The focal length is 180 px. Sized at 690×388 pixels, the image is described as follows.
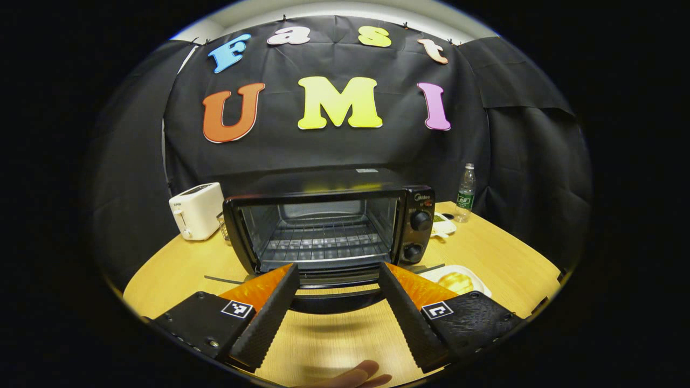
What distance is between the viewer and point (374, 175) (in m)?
0.33

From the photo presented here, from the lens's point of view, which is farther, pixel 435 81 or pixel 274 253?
pixel 435 81

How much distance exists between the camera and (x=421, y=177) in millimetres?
671

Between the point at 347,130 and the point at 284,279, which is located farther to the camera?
the point at 347,130

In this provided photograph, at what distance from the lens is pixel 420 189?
0.24 m

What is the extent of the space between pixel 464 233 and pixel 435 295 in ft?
1.43

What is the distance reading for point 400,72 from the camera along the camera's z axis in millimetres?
548

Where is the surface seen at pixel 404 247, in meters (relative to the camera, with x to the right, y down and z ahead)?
(0.104, 0.095, 0.266)

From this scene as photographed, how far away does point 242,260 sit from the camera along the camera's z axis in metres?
0.24

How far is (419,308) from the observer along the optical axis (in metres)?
0.07

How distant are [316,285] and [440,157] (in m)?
0.73

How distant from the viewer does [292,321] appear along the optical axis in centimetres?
19.1

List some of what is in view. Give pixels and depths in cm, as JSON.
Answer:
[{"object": "square black-and-white tag", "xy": [238, 309], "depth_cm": 5.8}]

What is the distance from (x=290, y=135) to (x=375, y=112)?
0.34m

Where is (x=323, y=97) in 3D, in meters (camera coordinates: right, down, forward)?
(-0.074, -0.424, 0.544)

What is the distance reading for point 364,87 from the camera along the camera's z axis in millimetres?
555

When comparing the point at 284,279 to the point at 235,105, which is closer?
the point at 284,279

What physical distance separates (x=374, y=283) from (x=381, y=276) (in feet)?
0.56
